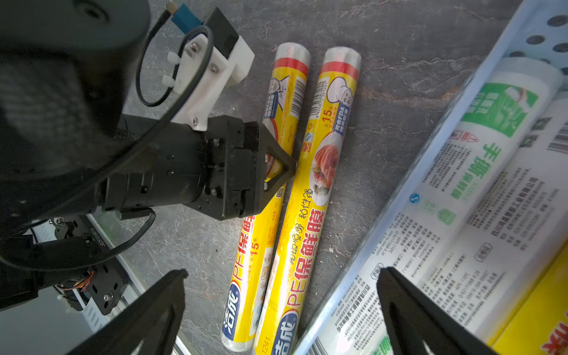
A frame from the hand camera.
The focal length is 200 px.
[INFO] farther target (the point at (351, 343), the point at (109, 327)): point at (351, 343)
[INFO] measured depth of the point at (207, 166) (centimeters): 14.0
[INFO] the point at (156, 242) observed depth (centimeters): 30.2
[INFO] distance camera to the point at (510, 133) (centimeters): 14.1
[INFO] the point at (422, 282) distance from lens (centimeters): 15.6
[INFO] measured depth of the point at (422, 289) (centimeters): 15.7
